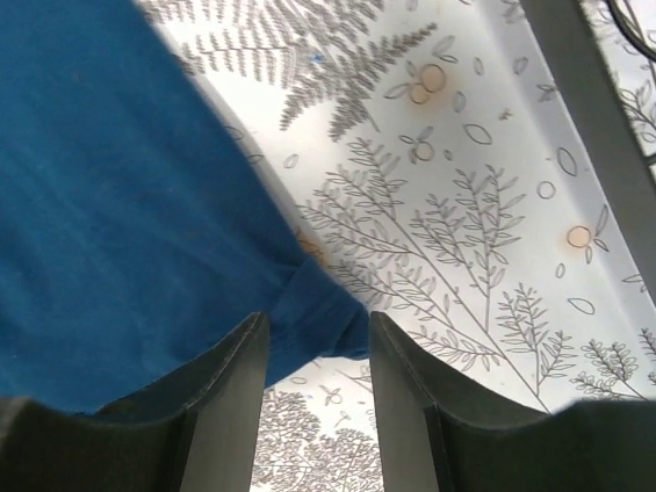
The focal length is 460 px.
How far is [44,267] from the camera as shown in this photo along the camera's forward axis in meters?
0.201

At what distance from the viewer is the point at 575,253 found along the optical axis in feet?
0.555

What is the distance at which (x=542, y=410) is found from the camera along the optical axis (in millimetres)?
199

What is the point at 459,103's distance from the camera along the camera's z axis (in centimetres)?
15.6

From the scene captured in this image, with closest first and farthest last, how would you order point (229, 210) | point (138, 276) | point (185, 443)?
1. point (185, 443)
2. point (229, 210)
3. point (138, 276)

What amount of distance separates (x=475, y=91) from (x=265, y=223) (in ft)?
0.288

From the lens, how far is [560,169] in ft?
0.521

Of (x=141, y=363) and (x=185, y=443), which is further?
(x=141, y=363)

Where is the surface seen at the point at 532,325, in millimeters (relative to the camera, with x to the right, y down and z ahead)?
(83, 32, 184)

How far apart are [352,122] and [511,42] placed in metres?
0.056

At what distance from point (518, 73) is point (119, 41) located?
136mm

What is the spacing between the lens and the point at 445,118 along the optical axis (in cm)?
15.8

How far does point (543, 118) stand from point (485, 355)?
0.097 m

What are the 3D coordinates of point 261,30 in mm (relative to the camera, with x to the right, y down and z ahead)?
(-23, -73, 156)

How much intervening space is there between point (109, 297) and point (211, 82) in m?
0.108

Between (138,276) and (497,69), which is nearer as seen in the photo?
(497,69)

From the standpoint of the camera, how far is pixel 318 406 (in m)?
0.219

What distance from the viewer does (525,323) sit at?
0.603 ft

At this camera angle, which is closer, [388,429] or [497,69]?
[388,429]

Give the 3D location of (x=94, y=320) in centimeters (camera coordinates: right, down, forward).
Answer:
(-11.0, 3.5, 21.1)

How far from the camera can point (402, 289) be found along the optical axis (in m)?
0.187

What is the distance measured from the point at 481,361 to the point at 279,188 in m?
0.112

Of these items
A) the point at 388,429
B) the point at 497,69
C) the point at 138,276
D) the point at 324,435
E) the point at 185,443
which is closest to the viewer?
the point at 185,443
